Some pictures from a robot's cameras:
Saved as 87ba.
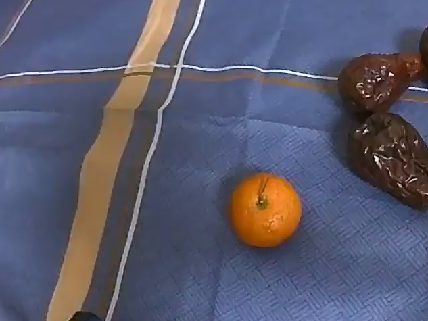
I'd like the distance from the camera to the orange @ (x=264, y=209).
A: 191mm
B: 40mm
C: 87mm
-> A: 191mm
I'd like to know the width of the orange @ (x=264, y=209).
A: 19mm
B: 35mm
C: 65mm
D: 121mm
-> B: 35mm
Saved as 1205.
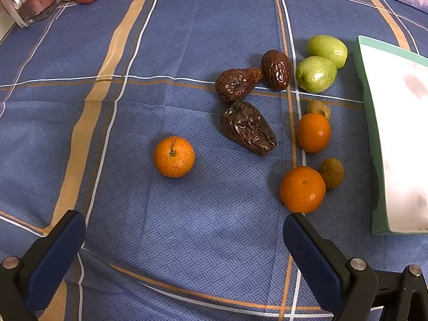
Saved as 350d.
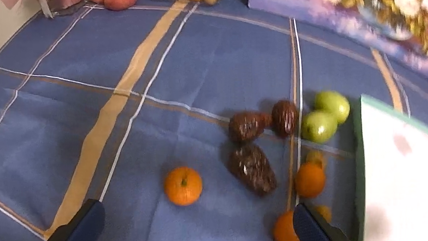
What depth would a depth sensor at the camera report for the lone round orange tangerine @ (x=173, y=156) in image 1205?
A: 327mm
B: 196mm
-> B: 196mm
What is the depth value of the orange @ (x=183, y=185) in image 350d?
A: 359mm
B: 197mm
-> B: 197mm
